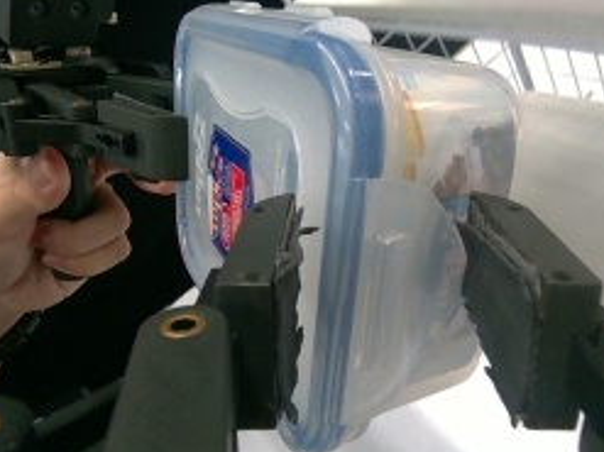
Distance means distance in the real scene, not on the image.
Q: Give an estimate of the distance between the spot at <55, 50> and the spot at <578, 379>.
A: 10.0 inches
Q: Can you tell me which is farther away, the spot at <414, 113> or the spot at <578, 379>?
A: the spot at <414, 113>
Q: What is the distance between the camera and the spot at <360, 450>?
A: 13.2 inches
